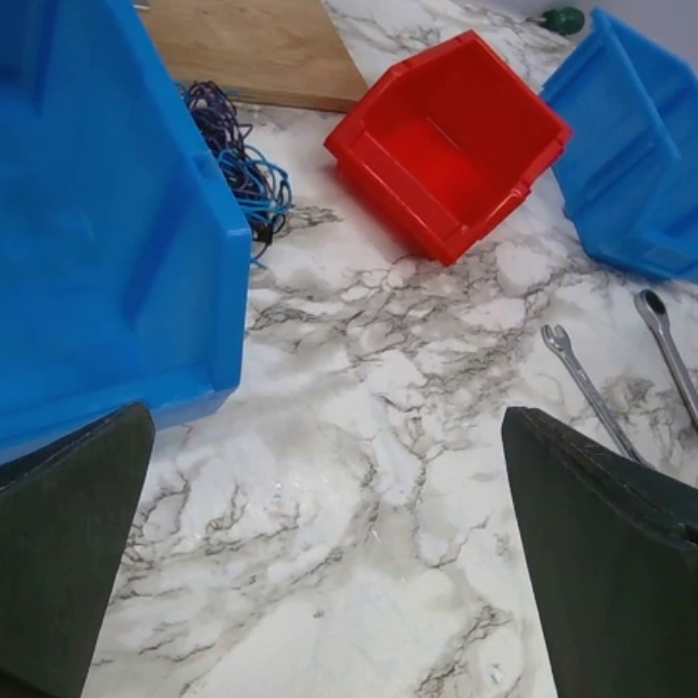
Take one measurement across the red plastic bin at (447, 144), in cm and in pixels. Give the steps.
Actual size ≈ 12.1 cm
Edge pixels: (381, 78), (512, 209)
Size in pixels = √((512 − 381)² + (209 − 78)²) = 185 px
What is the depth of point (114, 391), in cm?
22.3
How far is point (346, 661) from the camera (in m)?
0.275
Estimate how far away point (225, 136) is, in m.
0.352
